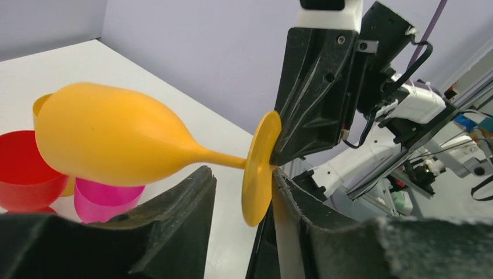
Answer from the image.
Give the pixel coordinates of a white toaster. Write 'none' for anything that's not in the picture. none
Find a red cup and give the pixel. Write 'none' for anything that's not in the picture. x=23, y=168
